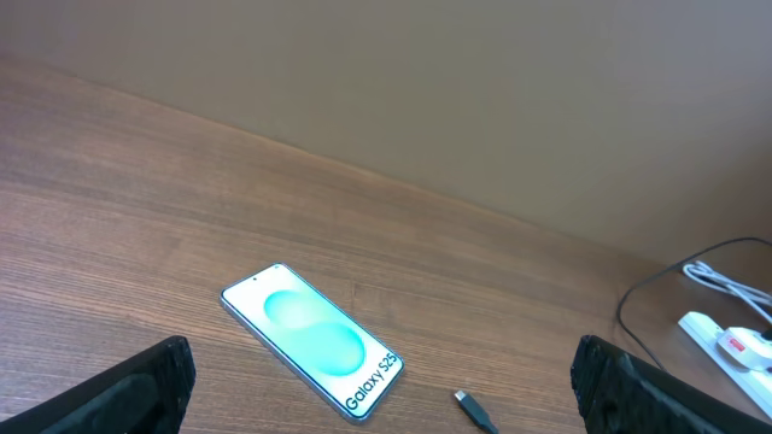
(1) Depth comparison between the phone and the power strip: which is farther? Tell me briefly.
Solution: The power strip is farther.
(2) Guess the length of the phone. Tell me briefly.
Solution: It measures roughly 14.7 centimeters.
